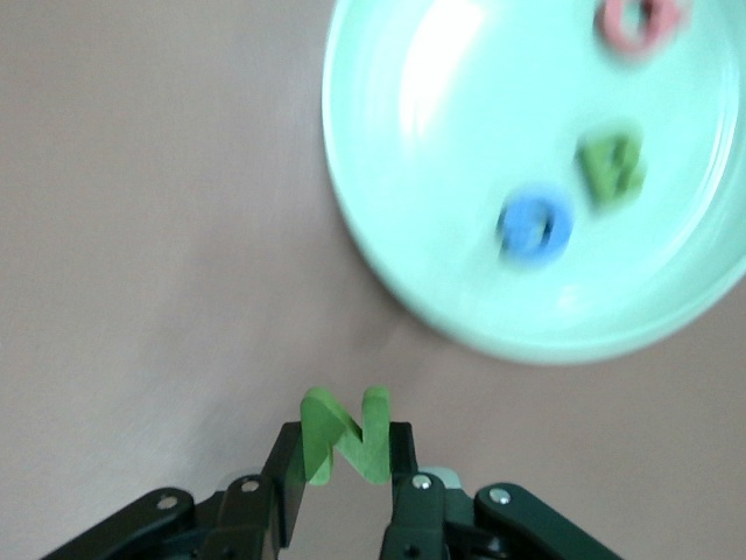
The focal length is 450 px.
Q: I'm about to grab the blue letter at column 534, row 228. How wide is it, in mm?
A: 32 mm
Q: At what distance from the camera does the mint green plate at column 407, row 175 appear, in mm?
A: 195 mm
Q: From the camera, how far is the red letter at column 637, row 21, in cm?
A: 18.9 cm
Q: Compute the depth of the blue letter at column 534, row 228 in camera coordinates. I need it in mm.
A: 196 mm
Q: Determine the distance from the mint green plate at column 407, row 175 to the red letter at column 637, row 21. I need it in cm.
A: 11.7 cm
